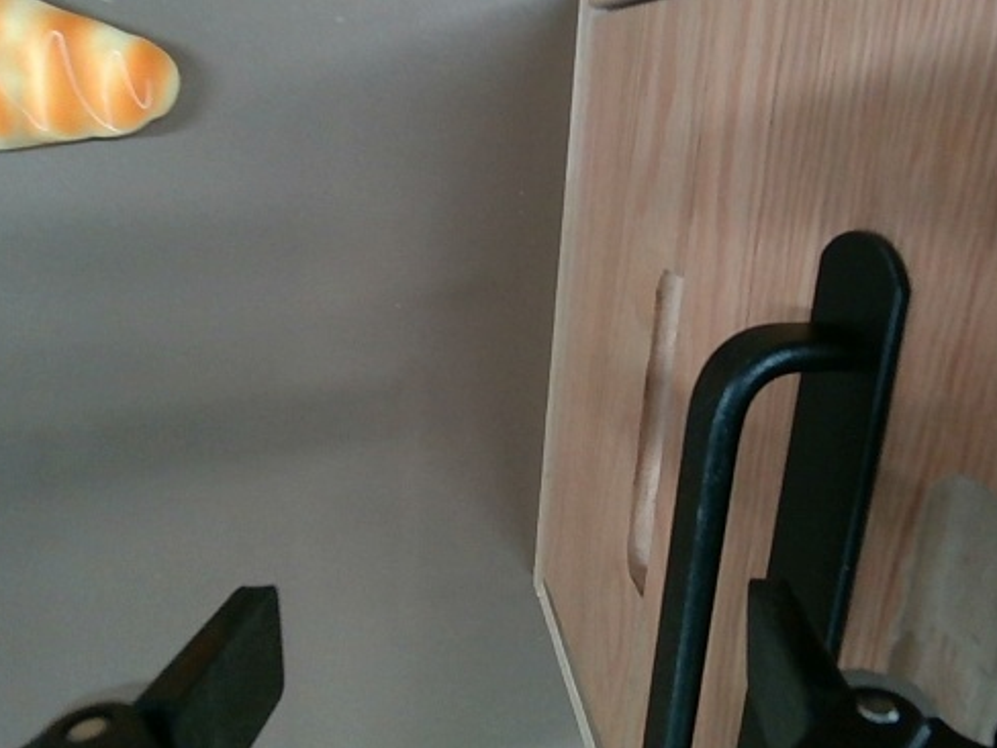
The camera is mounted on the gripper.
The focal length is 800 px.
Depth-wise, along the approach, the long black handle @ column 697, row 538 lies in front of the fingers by 0.6 in.
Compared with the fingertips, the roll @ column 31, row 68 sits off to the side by 7.8 in to the left.
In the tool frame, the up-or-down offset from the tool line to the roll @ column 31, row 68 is 4.7 in up.
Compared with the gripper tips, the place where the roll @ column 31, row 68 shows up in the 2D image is higher.
